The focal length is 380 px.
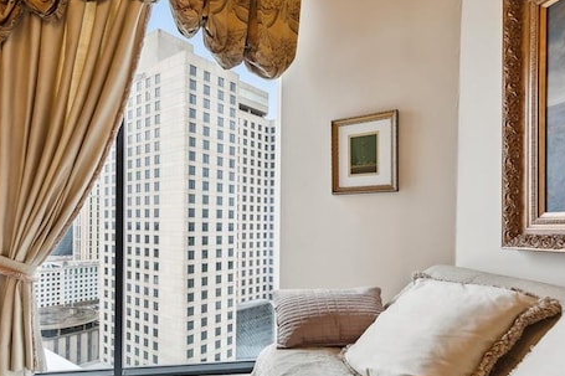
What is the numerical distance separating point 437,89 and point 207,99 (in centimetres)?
134

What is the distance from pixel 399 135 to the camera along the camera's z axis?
2.22m

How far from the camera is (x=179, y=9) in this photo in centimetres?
210

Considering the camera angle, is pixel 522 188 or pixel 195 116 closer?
pixel 522 188

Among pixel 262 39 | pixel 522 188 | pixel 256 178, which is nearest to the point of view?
pixel 522 188

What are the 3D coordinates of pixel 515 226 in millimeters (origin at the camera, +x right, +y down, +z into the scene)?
(974, 166, 1735)

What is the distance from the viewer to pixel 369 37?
2312 millimetres

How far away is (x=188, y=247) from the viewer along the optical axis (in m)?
2.41

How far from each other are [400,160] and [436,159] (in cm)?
18

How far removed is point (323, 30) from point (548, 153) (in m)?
1.37

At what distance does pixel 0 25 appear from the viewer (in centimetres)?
191

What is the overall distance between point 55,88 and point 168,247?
1132 millimetres

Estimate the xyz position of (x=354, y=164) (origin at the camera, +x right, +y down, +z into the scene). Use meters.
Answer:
(0.41, -0.13, 2.29)

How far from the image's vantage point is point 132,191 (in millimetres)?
2363

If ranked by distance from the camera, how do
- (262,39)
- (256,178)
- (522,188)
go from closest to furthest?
(522,188) → (262,39) → (256,178)

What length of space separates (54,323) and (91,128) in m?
1.30

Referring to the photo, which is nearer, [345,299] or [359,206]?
[345,299]

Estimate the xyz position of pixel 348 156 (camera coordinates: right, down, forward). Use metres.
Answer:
(0.37, -0.18, 2.30)

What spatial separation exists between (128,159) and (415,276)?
177cm

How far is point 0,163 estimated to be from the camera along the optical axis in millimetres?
1903

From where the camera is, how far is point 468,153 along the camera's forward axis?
81.4 inches

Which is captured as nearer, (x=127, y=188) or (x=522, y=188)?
(x=522, y=188)

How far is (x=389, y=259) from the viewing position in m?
2.23
